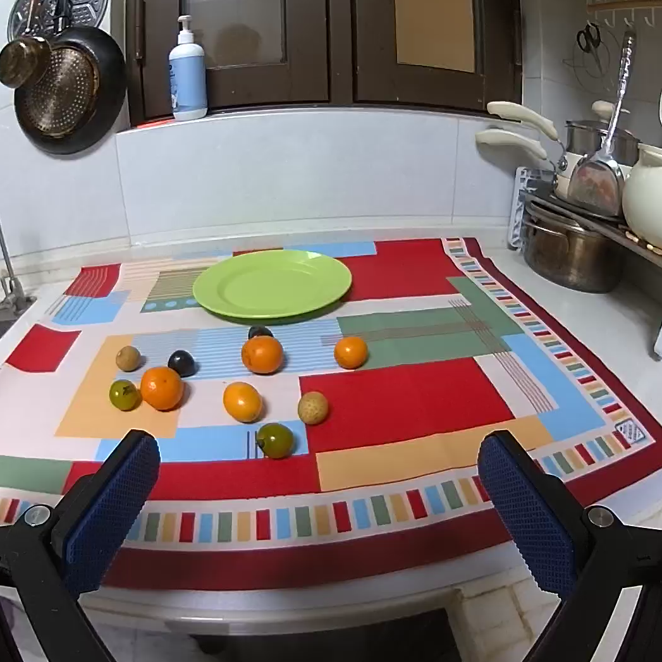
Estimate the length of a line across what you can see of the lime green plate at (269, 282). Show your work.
Real size ≈ 21.6 cm
Edges: (193, 284), (350, 284)
Size in the image = 350 - 193 = 157 px
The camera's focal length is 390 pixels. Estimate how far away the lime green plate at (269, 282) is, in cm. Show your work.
Depth = focal length × real size / size in the image = 390 × 21.6 / 157 = 53.7 cm
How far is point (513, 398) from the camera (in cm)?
32.9
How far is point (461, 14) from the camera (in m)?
0.540
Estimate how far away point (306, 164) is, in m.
0.597
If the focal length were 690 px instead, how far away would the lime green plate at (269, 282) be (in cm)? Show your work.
Depth = focal length × real size / size in the image = 690 × 21.6 / 157 = 94.9 cm
